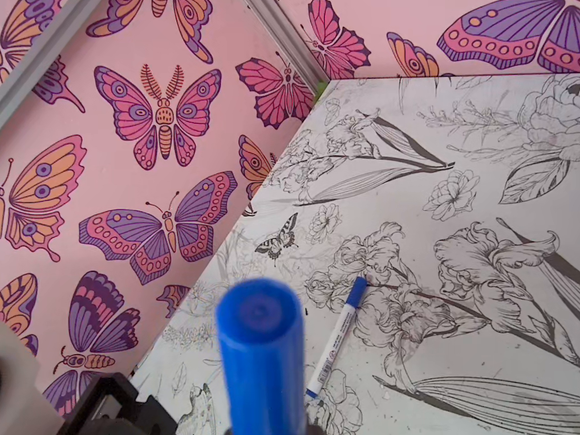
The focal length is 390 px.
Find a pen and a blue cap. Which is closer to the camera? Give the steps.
Pen: at (320, 375), depth ≈ 42.1 cm
Blue cap: at (259, 415), depth ≈ 5.8 cm
Comparison: 5.8 < 42.1
Closer to the camera: blue cap
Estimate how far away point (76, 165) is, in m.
0.627
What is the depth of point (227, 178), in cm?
76.7
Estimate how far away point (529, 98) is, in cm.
43.5
